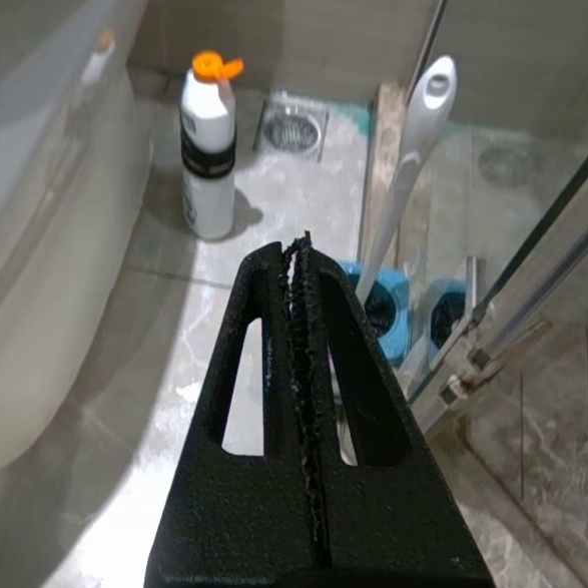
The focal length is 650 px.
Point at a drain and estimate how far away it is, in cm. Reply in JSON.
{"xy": [289, 129], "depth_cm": 93.8}
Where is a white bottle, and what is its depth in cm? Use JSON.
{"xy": [205, 94], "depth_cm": 64.6}
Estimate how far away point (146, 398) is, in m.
0.733
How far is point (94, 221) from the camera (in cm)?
72.2
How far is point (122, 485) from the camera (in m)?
0.686
